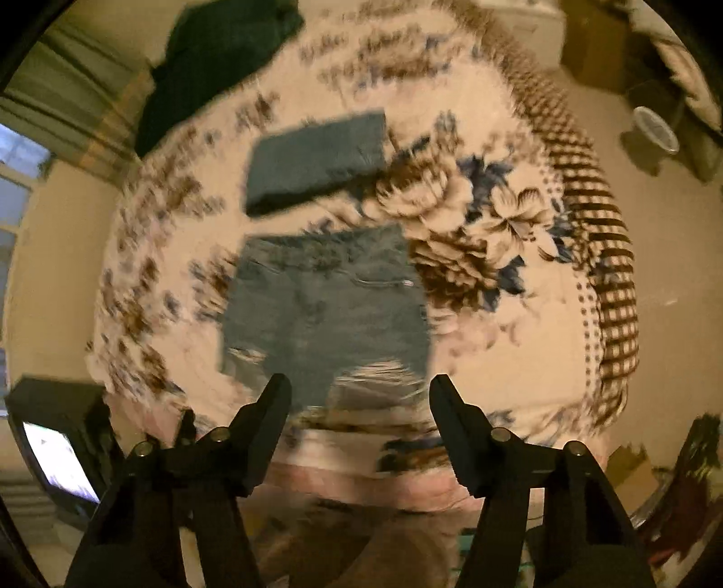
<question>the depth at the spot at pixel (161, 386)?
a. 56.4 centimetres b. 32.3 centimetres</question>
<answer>a</answer>
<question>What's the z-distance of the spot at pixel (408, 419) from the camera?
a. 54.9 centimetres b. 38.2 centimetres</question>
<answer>b</answer>
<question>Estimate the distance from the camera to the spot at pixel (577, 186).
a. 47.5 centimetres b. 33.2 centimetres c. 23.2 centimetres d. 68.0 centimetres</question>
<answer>b</answer>
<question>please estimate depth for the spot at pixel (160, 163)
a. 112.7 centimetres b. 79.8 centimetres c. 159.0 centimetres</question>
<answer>b</answer>
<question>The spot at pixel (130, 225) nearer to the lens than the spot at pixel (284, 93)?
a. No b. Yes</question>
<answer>a</answer>
